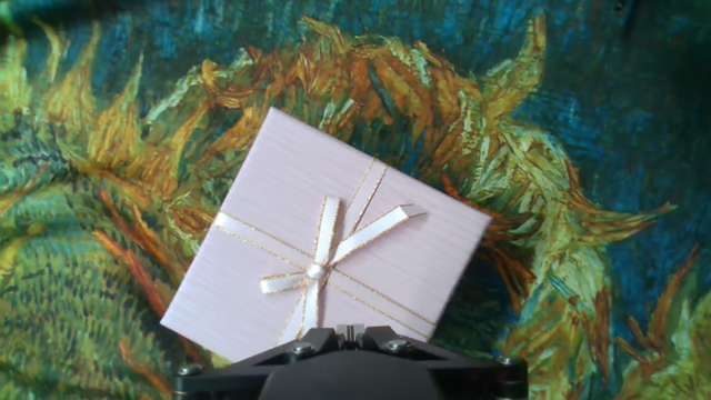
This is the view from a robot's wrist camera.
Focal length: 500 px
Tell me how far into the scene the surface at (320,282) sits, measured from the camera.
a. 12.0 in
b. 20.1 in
a.
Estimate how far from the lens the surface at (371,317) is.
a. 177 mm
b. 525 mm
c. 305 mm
c.
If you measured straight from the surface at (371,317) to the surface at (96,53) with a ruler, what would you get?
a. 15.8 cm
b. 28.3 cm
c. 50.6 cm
b.
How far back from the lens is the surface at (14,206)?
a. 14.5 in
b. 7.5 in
a.
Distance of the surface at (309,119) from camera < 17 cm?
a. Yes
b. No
b.
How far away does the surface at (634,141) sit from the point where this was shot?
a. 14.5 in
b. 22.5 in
a.
